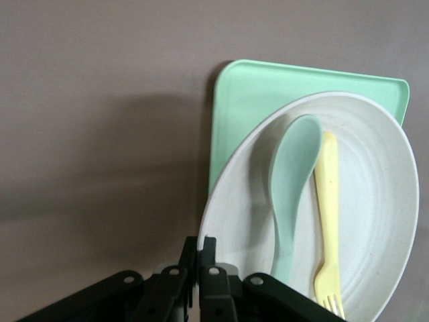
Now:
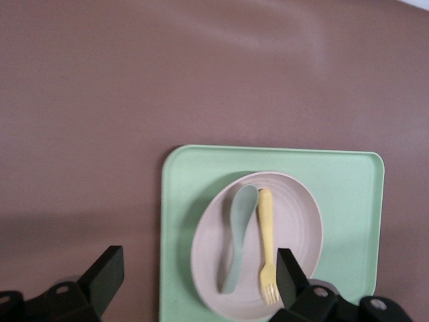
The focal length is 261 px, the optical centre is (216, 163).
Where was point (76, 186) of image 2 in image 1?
[127, 102]
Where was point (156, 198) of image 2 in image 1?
[205, 118]
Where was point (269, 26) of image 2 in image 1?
out of view
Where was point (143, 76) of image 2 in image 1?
out of view
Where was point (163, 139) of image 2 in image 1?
[214, 53]
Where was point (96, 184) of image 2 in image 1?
[148, 100]
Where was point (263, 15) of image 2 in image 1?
out of view
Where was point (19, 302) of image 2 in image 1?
on the gripper
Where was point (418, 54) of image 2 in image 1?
out of view
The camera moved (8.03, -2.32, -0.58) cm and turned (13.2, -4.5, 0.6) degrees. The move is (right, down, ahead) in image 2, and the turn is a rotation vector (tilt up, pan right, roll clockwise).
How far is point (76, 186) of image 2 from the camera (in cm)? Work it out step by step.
Same point in image 1: (127, 102)
Lens distortion: small
With the camera's turn undone = (127, 102) rotated by (-13.2, 4.5, -0.6) degrees = (151, 165)
Disparity in x = 151 − 76 = 75 px
Pixels from centre = 151 − 216 = -65 px
Depth = (focal length × move right − pixels from centre × move ahead) / disparity = (261 × 8.03 − (-65) × (-0.58)) / 75 = (2095.83 − 37.7) / 75 = 2058.13 / 75 = 27.4 cm
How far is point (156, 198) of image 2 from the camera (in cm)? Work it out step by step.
Same point in image 1: (205, 118)
Lens distortion: small
With the camera's turn undone = (205, 118) rotated by (-13.2, 4.5, -0.6) degrees = (225, 179)
Disparity in x = 225 − 156 = 69 px
Pixels from centre = 225 − 216 = 9 px
Depth = (focal length × move right − pixels from centre × move ahead) / disparity = (261 × 8.03 − 9 × (-0.58)) / 69 = (2095.83 − (-5.22)) / 69 = 2101.05 / 69 = 30.5 cm
